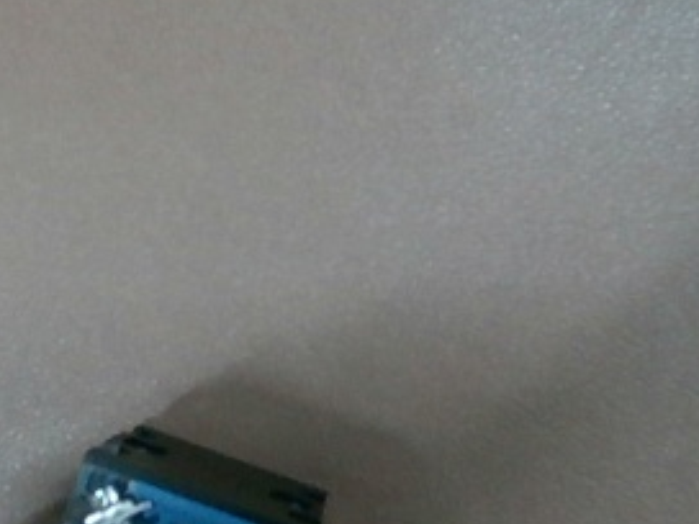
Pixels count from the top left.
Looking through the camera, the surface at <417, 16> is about 15 cm away.
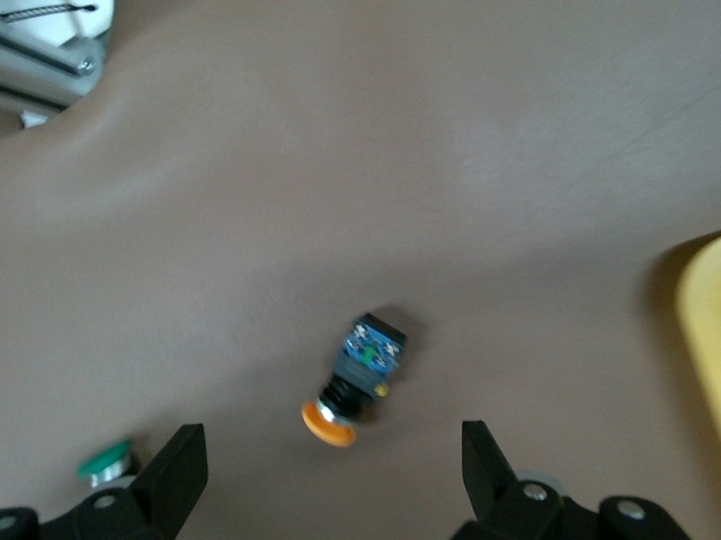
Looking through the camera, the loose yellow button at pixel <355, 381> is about 27 cm away.
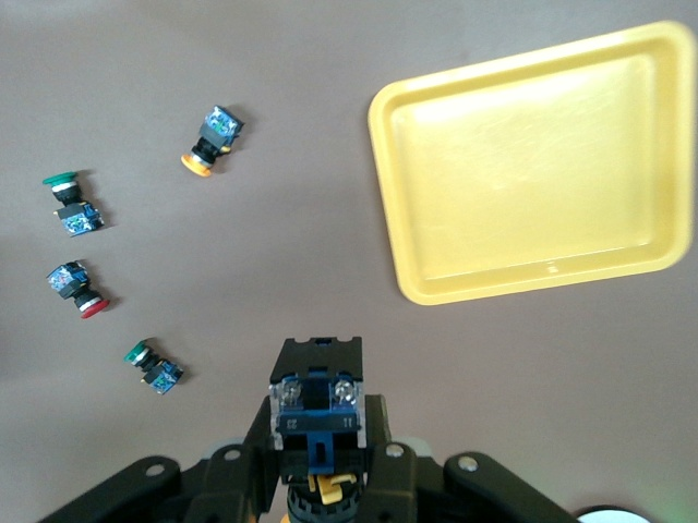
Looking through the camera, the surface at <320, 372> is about 14 cm away.
